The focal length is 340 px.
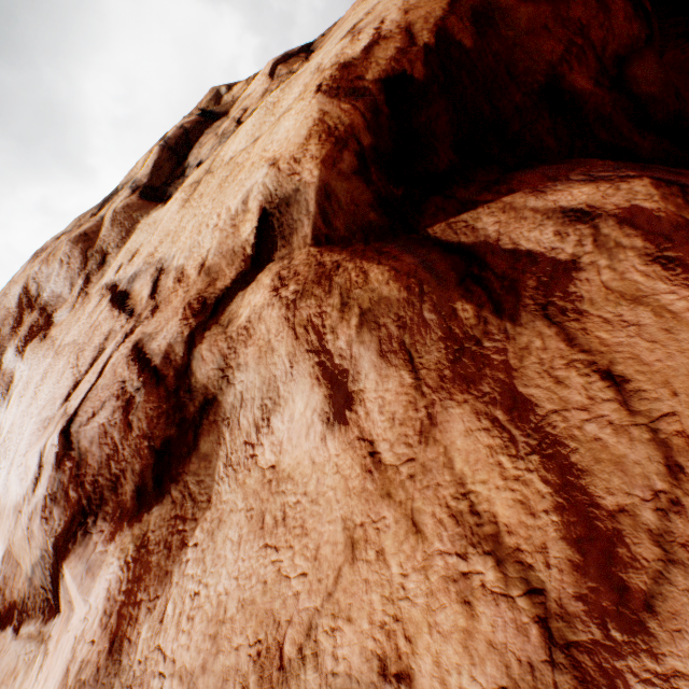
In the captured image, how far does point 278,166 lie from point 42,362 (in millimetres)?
5942

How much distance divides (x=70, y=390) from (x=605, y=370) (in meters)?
5.68

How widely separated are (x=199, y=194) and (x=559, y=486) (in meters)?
5.76

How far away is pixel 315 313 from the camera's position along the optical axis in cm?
284

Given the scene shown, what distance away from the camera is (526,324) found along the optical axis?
7.44 ft

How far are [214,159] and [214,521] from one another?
5.75 m

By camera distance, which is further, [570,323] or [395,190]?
[395,190]

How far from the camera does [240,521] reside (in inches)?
103

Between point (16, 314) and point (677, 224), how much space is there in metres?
11.4

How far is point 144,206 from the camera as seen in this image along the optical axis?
739 cm

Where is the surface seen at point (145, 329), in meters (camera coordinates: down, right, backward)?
(-0.17, -2.34, -4.06)

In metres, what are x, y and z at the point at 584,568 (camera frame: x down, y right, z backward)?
(0.89, 0.95, -1.36)

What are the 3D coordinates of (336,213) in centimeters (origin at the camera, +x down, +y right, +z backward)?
(-130, -8, -342)

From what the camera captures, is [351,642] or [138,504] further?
[138,504]

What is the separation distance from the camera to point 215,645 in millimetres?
2012

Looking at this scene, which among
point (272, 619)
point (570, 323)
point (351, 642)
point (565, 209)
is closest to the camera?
point (351, 642)

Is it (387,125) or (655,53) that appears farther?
(655,53)

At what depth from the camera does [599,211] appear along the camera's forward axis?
253cm

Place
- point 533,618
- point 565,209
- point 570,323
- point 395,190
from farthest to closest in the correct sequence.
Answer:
point 395,190 > point 565,209 > point 570,323 > point 533,618

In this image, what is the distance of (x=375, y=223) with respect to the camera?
343 cm

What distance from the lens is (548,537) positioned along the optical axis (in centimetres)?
149

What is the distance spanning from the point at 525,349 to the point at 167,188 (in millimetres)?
8159

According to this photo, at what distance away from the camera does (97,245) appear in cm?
743
